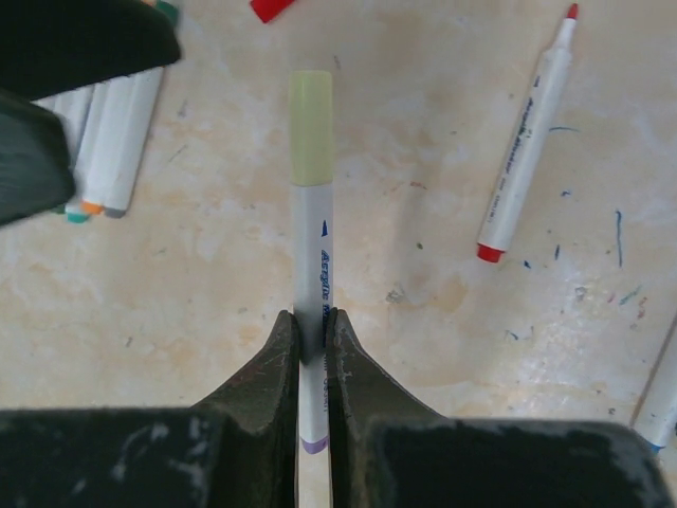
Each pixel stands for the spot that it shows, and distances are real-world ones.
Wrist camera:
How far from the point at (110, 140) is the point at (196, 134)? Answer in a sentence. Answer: They're about 2.0 inches apart.
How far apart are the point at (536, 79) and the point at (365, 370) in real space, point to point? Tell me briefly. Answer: Just about 6.4 inches.
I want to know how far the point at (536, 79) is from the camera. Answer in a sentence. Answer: It's 7.7 inches away.
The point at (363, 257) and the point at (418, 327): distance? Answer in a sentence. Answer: It comes to 1.7 inches.
